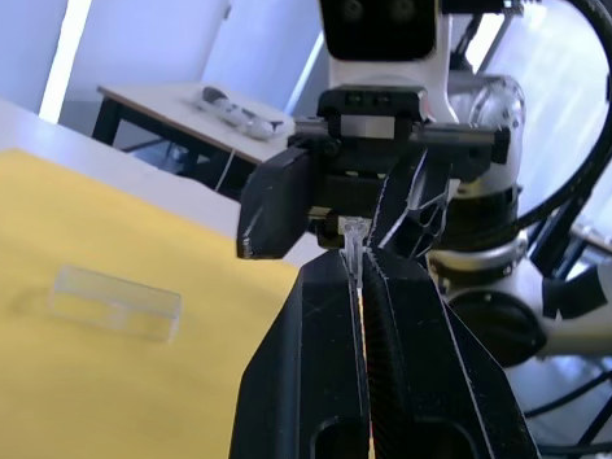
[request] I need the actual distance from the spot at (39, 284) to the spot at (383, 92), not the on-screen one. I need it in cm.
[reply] Straight line: 30.6 cm.
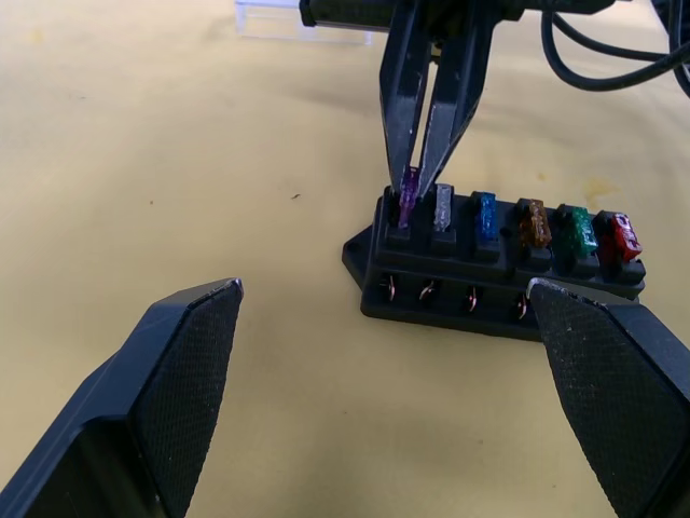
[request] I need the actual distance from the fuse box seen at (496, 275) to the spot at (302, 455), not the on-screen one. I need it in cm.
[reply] Straight line: 8.7 cm.
